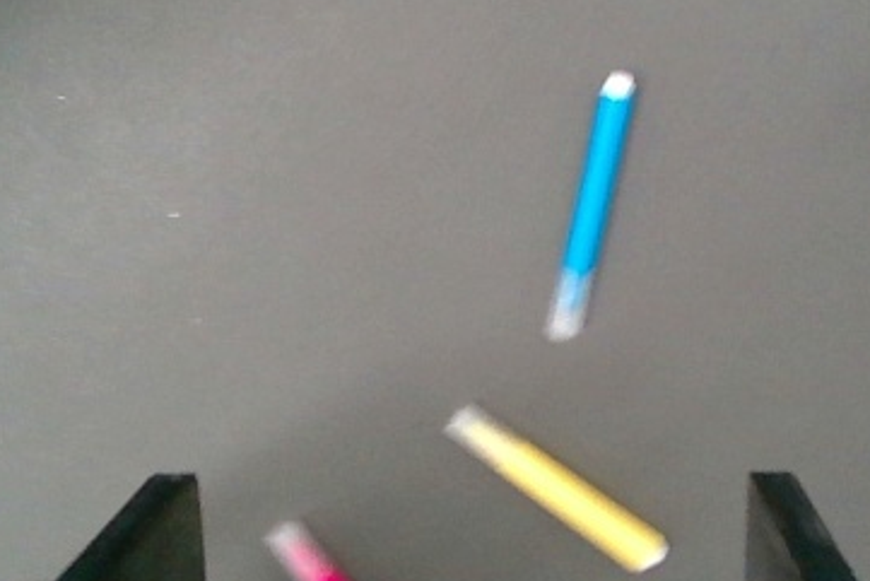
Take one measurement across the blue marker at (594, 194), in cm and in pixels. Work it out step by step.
Real size ≈ 14.1 cm
Edge pixels: (561, 341), (623, 71)
Apparent size = √((623 - 561)² + (341 - 71)²) = 277 px
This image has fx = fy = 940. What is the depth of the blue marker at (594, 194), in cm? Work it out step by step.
Distance = focal length · real size / apparent size = 940 · 14.1 / 277 = 47.8 cm
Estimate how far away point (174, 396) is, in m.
0.502
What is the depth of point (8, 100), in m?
0.475
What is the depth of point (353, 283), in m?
0.482
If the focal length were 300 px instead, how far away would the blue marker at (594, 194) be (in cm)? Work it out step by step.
Distance = focal length · real size / apparent size = 300 · 14.1 / 277 = 15.3 cm
